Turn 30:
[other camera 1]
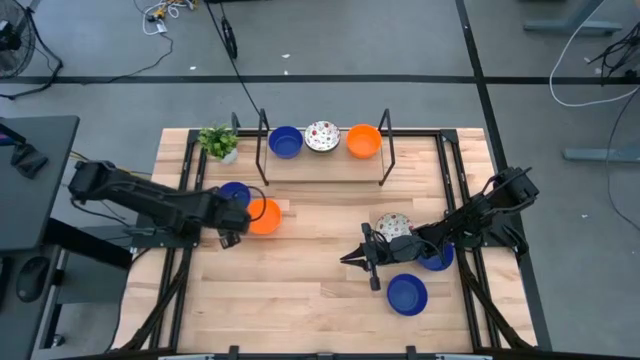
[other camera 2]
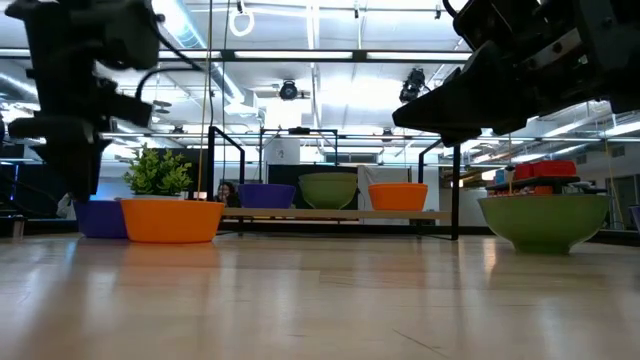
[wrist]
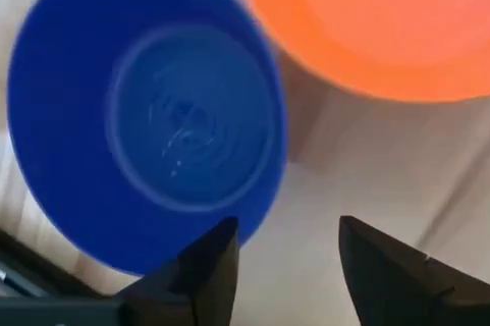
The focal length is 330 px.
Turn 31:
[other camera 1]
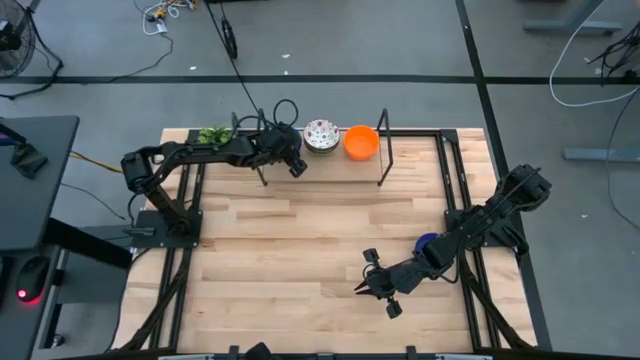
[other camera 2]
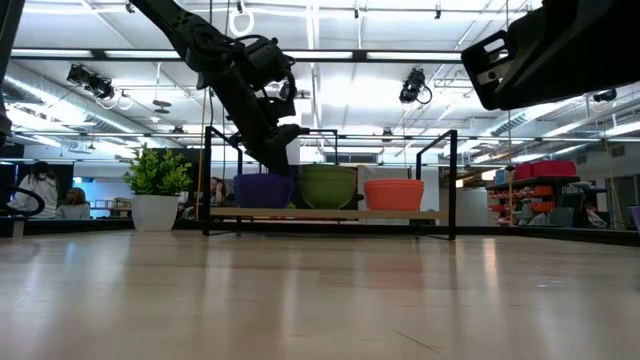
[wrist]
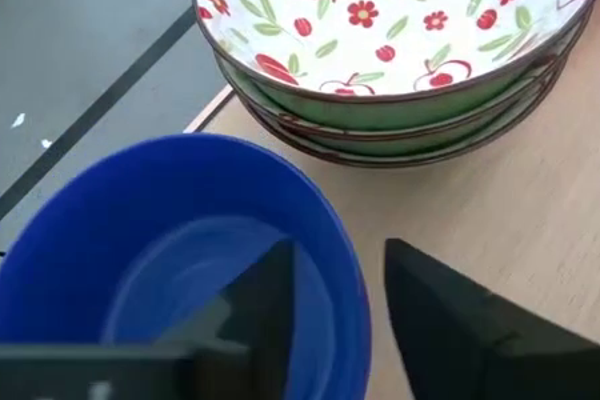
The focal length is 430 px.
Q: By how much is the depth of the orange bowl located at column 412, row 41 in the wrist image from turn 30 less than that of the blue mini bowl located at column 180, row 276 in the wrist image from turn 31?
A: 1.7 in
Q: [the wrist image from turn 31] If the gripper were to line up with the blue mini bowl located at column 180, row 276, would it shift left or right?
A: left
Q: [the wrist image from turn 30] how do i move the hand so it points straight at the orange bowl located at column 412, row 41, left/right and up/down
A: right by 2.0 in, up by 2.4 in
